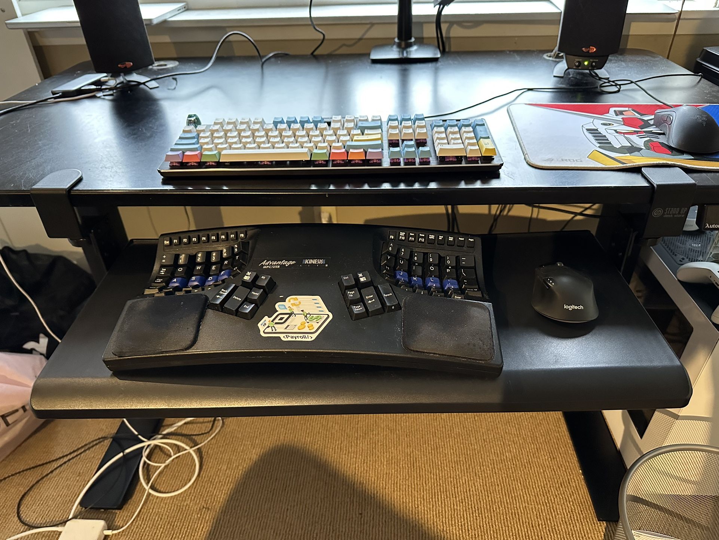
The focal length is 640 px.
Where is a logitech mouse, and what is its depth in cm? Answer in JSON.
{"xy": [563, 294], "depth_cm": 81.5}
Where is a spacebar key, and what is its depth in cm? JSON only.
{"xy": [266, 155], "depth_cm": 77.8}
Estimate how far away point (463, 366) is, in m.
0.74
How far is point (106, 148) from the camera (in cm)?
86.5
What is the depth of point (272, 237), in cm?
88.2
